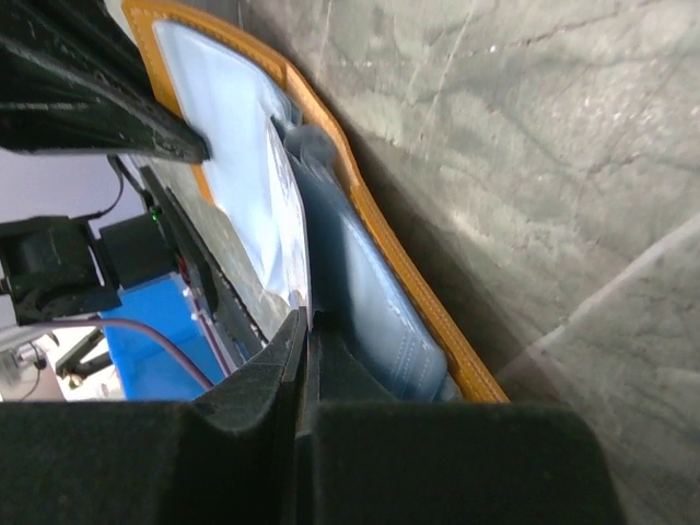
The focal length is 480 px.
1. Report the depth value at pixel x=652, y=481.
A: 37 mm
B: 72 mm
C: 19 mm
B
2. Report the depth value at pixel x=295, y=114.
A: 56 mm
B: 261 mm
C: 563 mm
D: 121 mm
D
3. Report the depth value at pixel x=411, y=382.
A: 68 mm
B: 102 mm
B
4. Report the depth value at pixel x=676, y=475.
A: 68 mm
B: 140 mm
C: 291 mm
A
5. Report the depth value at pixel x=31, y=313.
A: 792 mm
B: 375 mm
C: 3535 mm
D: 1673 mm
B
6. Report the depth value at pixel x=401, y=200.
A: 103 mm
B: 14 mm
C: 52 mm
D: 27 mm
A
7. Depth estimate for pixel x=426, y=289, please.
A: 98 mm
B: 180 mm
C: 54 mm
D: 29 mm
A
8. Measure pixel x=652, y=481 to pixel x=411, y=382, straight line.
A: 12 mm
B: 45 mm
C: 23 mm
B
